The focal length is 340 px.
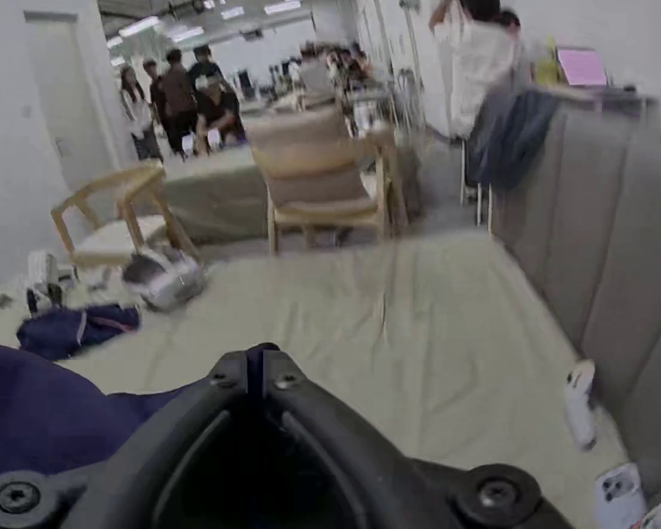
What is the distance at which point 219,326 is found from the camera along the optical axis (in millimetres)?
743

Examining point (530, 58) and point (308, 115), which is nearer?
point (308, 115)

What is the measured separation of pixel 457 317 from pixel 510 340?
0.12 m

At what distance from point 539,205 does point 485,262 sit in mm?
233

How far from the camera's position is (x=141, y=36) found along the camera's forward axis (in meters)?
6.01

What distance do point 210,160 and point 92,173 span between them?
152.9cm

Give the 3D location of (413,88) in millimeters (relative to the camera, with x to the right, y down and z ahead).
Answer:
(1204, -2265, 4074)

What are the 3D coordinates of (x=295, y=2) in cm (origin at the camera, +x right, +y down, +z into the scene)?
(-52.5, -571.3, 595.0)

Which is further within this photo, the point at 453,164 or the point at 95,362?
the point at 453,164

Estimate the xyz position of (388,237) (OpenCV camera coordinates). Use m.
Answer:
(0.237, -0.106, 1.387)

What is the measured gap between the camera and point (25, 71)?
1.66m

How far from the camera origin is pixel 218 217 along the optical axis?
207.0cm

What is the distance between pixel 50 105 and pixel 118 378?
9.664 feet

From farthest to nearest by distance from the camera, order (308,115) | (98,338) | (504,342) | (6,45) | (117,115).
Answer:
1. (117,115)
2. (6,45)
3. (308,115)
4. (98,338)
5. (504,342)

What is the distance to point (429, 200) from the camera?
91.37 inches

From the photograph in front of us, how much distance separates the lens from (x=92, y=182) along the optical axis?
1445 millimetres

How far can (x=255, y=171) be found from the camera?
1896 millimetres

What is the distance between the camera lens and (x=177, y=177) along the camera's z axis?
6.538ft

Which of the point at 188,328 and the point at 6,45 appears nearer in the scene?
the point at 188,328

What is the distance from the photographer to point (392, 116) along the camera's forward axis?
475.9cm

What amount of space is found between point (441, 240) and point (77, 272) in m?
1.26

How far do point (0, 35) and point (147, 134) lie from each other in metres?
2.08

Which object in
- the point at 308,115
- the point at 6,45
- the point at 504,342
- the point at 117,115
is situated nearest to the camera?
the point at 504,342
